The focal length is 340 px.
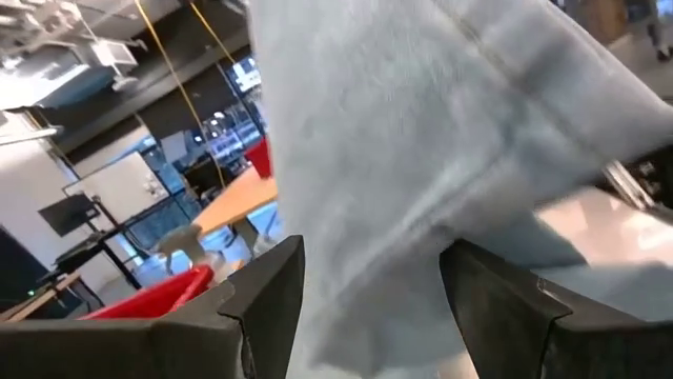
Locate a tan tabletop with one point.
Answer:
(241, 200)

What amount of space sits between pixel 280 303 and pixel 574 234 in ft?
1.879

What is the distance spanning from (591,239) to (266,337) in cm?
56.7

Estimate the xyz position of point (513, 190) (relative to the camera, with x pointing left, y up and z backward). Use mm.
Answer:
(-46, 1, -90)

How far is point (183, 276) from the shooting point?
1.794ft

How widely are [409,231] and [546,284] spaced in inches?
1.63

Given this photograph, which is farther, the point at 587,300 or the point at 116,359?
the point at 587,300

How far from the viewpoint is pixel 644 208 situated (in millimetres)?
494

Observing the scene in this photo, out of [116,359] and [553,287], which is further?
[553,287]

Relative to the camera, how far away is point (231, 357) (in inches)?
2.19

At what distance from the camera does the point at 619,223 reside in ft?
1.608

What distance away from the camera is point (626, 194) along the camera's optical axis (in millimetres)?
522

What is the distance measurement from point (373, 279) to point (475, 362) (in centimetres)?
4.0

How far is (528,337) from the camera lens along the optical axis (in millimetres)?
64

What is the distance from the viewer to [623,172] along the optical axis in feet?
1.784

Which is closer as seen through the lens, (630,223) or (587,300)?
(587,300)

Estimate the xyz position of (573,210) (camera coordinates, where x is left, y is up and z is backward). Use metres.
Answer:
(-0.393, -0.029, -0.566)

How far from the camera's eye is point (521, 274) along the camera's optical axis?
0.075m
